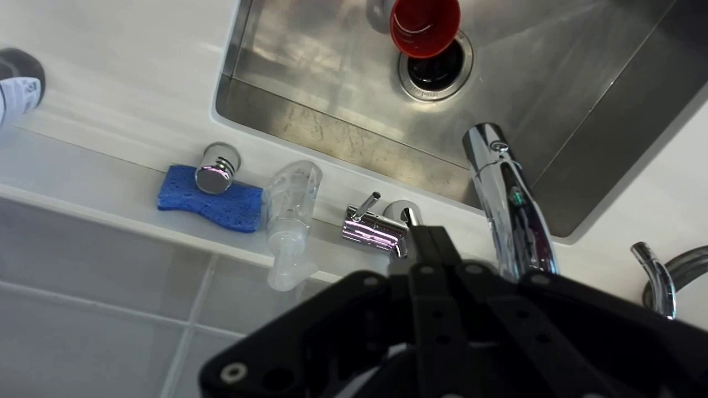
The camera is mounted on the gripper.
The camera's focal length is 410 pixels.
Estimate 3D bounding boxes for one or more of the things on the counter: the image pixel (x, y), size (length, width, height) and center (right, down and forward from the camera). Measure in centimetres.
clear plastic soap bottle: [290, 196], [6.5, 3.5, 18.7], [-6.9, 1.6, 45.6] cm
blue sponge: [238, 209], [11.5, 2.9, 7.7], [-17.0, -0.7, 49.7] cm

